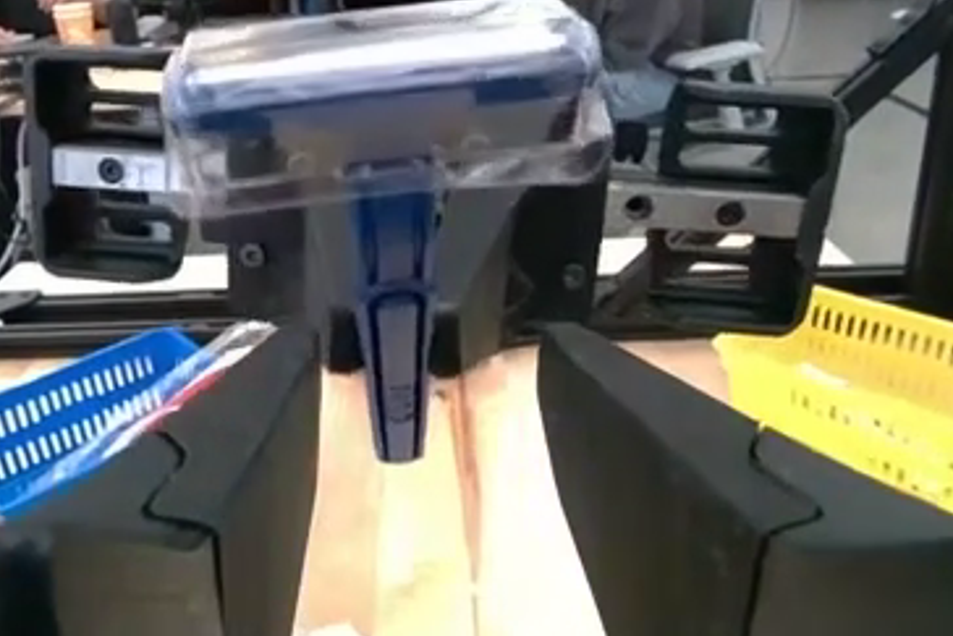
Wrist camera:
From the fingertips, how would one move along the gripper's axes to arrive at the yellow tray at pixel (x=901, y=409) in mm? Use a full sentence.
Using the gripper's own axes, the move from the fingertips to the yellow tray at pixel (x=901, y=409) is 275 millimetres to the right, 189 millimetres down and 286 millimetres forward.
